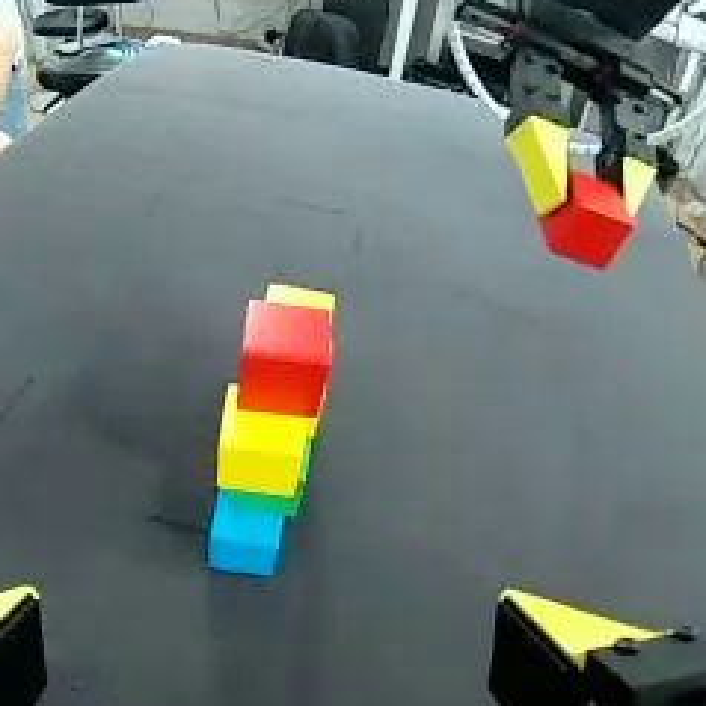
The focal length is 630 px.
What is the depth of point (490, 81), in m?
2.33
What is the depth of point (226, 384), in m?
0.36
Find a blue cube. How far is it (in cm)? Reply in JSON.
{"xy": [247, 535], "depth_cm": 26.0}
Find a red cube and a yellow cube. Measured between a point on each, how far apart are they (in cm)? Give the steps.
Red cube: at (286, 360), depth ≈ 21.1 cm
Yellow cube: at (259, 446), depth ≈ 22.0 cm
Gap across the image ≈ 3.2 cm
Depth gap = 22.0 − 21.1 = 0.9 cm
Straight-line distance = √(gap across the image² + depth gap²) = √(3.2² + 0.9²) = 3.3 cm
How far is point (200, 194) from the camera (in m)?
0.50
